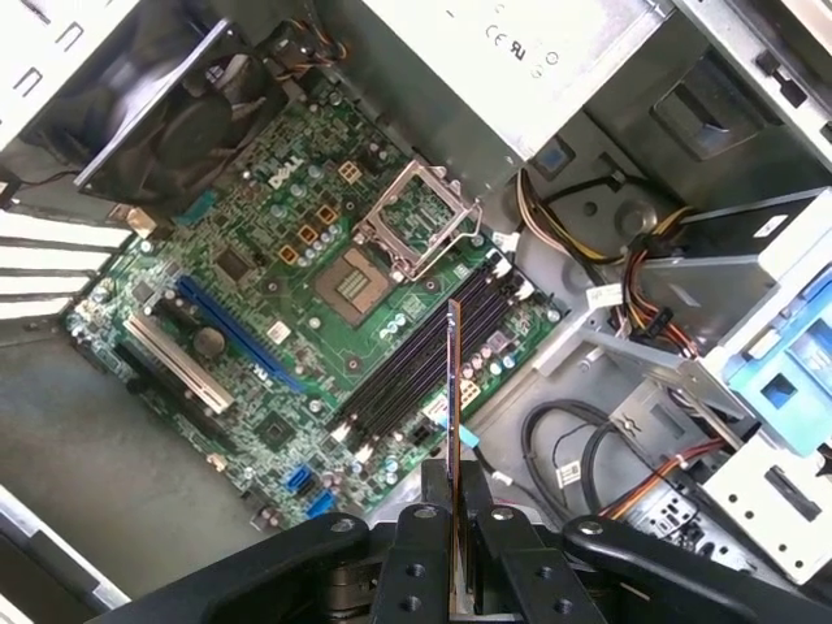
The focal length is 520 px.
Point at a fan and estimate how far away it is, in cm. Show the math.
Location: (169, 103)
Opposite edges: (87, 191), (233, 31)
Apparent size = sqrt((233 - 87)**2 + (191 - 31)**2) = 217 px
True size ~ 8.6 cm
Distance = focal length * true size / apparent size = 520 * 8.6 / 217 = 20.6 cm
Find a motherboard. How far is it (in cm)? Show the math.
Location: (278, 328)
Opposite edges: (190, 440), (448, 182)
Apparent size = sqrt((448 - 190)**2 + (440 - 182)**2) = 365 px
True size ~ 24.5 cm
Distance = focal length * true size / apparent size = 520 * 24.5 / 365 = 34.9 cm
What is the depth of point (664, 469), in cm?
30.6
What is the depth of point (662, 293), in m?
0.312
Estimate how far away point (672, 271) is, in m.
0.275
